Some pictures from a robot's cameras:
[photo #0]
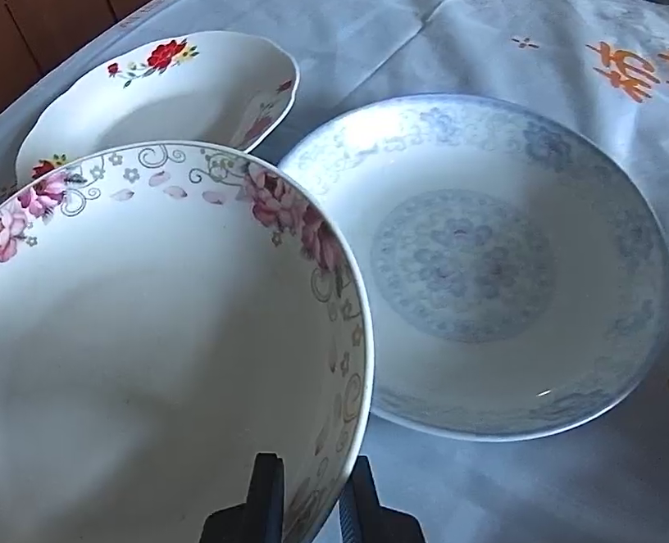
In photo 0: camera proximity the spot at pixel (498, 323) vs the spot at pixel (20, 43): The spot at pixel (498, 323).
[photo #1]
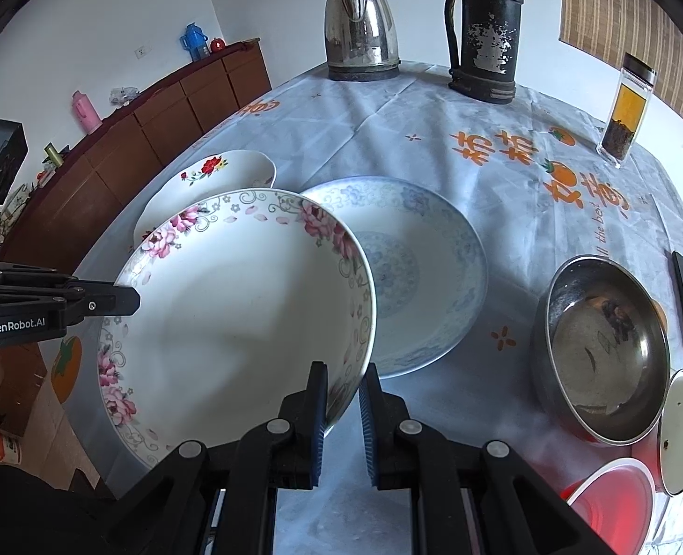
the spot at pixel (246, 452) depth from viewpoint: 61mm.
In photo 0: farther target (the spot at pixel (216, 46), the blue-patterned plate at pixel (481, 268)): The spot at pixel (216, 46).
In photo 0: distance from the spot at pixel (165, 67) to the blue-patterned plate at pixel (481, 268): 255mm.
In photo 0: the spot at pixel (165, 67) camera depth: 323mm.
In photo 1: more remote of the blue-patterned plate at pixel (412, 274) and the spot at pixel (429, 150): The spot at pixel (429, 150).
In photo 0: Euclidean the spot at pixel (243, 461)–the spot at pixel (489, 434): 76mm.
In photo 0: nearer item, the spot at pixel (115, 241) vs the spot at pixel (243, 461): The spot at pixel (243, 461).
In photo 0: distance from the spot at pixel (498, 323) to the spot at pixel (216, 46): 259mm.
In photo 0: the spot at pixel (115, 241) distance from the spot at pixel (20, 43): 1928mm.
